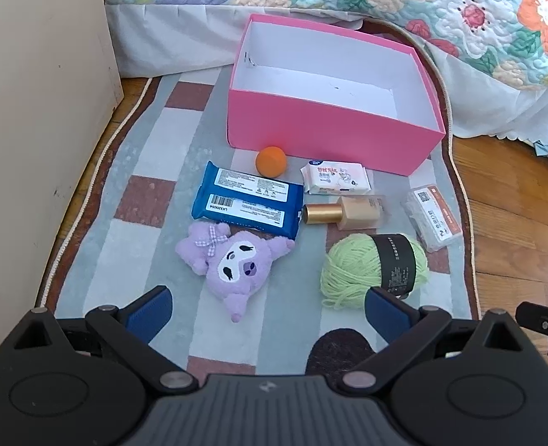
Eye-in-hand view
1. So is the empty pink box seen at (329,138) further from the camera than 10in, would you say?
yes
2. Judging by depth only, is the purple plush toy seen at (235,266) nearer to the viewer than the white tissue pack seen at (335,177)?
yes
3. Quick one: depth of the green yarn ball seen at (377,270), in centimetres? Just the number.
26.6
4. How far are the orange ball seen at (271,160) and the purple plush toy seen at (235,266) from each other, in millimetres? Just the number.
153
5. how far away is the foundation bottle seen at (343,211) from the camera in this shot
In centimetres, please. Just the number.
36.4
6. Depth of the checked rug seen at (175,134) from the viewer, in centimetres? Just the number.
43.0
